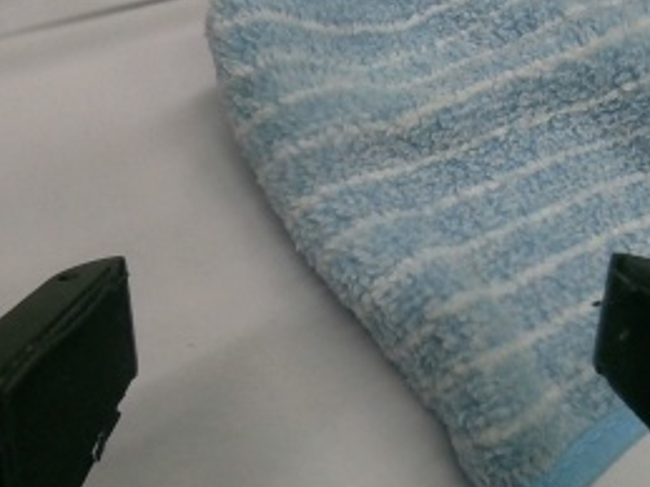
Between the point at 69,79 and the point at 74,214, the lens is nearest to the point at 74,214.
The distance separating the point at 161,397 and the point at 69,164 is roughly 71 mm.
The point at 69,79 and the point at 74,214 are 49 mm apart.
Of the point at 119,16 and the point at 69,164, nearest the camera position is the point at 69,164.
For the point at 161,397 versus the point at 264,79, the deeper object is the point at 264,79.
